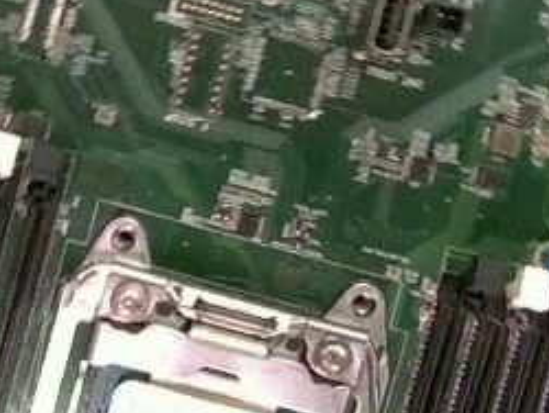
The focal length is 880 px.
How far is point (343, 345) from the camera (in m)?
0.19
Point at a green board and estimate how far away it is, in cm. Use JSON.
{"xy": [288, 88], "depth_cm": 19.7}
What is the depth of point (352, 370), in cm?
19.1
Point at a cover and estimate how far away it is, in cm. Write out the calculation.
Location: (225, 348)
Endpoints: (33, 394), (382, 398)
Size in the image = sqrt((382 - 33)**2 + (398 - 394)**2) = 349 px
Physical size ~ 7.8 cm
Distance from the camera = focal length * physical size / size in the image = 880 * 7.8 / 349 = 19.7 cm
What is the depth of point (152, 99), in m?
0.20
